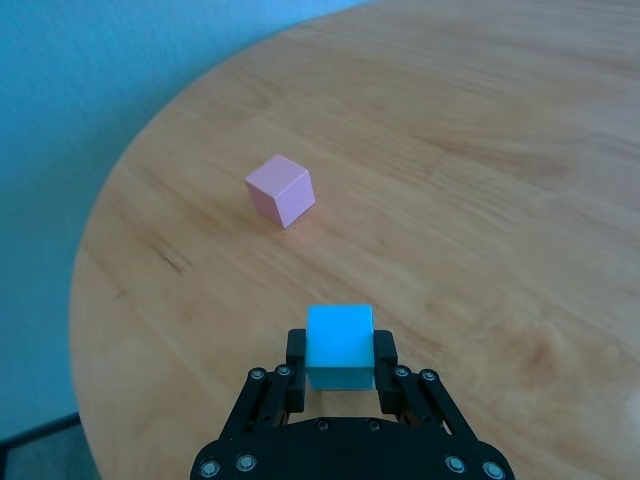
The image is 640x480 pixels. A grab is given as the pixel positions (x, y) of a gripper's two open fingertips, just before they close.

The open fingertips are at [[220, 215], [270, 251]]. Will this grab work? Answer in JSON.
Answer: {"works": false, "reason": "misses"}

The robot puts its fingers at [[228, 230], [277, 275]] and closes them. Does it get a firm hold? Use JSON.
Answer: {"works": false, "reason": "misses"}

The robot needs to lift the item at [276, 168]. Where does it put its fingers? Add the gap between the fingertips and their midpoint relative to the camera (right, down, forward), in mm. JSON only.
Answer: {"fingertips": [[244, 194], [292, 232]], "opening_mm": 53, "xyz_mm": [-32, -21, 264]}

